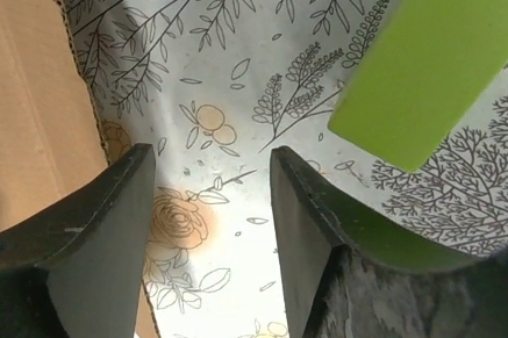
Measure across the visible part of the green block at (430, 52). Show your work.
Actual span: about 2.5 cm
Edges: (389, 23), (483, 89)
Span in pixels = sqrt((483 - 389)^2 + (89 - 23)^2) = 115 px
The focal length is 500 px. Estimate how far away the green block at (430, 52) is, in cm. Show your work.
Distance from the camera = focal length * actual span / span in pixels = 500 * 2.5 / 115 = 10.9 cm
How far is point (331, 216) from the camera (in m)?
0.090
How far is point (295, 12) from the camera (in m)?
0.143
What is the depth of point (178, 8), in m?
0.155
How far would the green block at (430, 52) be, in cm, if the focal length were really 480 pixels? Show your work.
Distance from the camera = focal length * actual span / span in pixels = 480 * 2.5 / 115 = 10.4 cm
